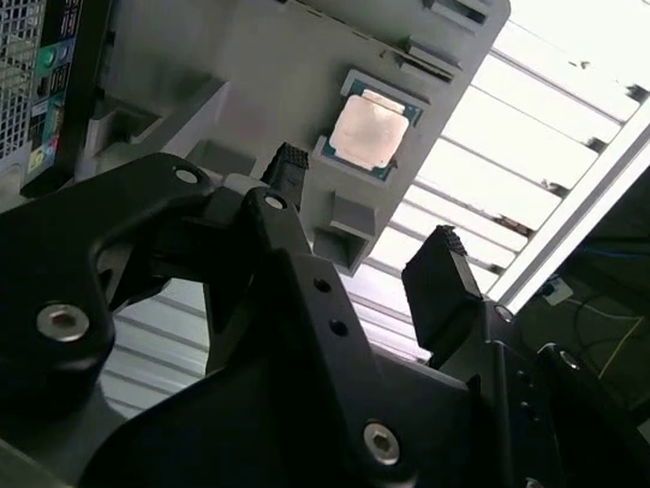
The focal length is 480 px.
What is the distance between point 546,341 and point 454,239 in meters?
1.54

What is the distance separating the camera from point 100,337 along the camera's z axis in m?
0.07

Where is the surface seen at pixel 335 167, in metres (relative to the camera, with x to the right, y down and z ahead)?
(0.008, -0.052, 0.324)

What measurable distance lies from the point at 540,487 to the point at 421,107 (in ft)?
0.86

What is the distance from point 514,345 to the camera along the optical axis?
0.372ft

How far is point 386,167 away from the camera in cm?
32.3

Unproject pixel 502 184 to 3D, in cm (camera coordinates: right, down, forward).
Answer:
(13.0, -4.4, 34.4)

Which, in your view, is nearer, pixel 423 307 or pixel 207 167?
pixel 423 307

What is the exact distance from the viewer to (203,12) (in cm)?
28.7

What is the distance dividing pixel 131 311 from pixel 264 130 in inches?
8.69

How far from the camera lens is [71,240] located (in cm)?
7.7

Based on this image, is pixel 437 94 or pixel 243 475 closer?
pixel 243 475

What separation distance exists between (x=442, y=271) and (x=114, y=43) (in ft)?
0.88

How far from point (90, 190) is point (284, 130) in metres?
0.24

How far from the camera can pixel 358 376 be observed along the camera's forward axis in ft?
0.24

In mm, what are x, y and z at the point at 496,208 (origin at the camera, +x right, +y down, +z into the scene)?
(130, -27, 356)

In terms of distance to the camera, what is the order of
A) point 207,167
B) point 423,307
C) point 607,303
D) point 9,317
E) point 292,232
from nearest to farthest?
point 9,317
point 292,232
point 423,307
point 207,167
point 607,303

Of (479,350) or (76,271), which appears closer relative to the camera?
(76,271)

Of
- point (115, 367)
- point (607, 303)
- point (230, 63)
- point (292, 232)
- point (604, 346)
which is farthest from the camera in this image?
point (604, 346)

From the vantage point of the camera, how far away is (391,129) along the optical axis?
305 mm

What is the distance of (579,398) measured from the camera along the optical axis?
102 millimetres

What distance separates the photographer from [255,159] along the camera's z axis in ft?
1.10

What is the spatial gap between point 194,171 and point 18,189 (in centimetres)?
25.2
